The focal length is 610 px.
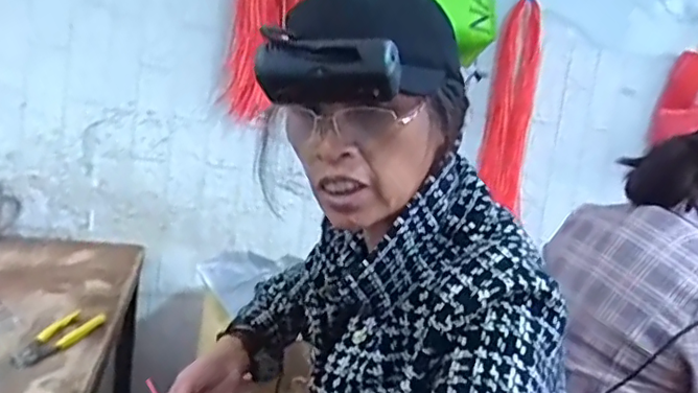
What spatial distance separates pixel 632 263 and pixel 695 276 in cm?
9.7

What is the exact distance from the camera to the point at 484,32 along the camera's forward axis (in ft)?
4.311

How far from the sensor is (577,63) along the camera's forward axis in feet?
6.179

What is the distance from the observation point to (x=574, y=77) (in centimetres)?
190.2

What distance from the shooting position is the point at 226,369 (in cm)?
77.3

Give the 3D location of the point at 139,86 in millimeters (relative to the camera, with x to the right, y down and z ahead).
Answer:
(-485, -255, 1409)

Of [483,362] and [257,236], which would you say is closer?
[483,362]

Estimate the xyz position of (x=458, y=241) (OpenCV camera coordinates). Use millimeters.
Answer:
(106, 44, 590)

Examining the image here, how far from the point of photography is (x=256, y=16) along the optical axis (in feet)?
4.606

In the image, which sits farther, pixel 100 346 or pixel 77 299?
pixel 77 299

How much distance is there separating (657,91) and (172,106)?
1.441 metres

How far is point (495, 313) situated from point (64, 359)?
0.625 m

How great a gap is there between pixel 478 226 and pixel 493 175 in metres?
1.323

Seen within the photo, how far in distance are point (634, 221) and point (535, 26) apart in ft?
2.846

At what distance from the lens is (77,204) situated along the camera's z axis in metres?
1.423

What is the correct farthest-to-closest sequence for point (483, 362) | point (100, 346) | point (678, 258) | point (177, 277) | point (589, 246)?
point (177, 277)
point (589, 246)
point (678, 258)
point (100, 346)
point (483, 362)

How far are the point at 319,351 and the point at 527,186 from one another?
4.162 ft

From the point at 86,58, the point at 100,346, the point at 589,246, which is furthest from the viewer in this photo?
the point at 86,58

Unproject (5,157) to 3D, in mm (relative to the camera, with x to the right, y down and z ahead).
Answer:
(-769, -88, 1365)

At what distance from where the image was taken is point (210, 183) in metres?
1.497

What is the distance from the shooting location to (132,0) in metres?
1.362

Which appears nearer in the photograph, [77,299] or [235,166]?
[77,299]

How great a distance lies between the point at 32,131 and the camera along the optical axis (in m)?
1.371
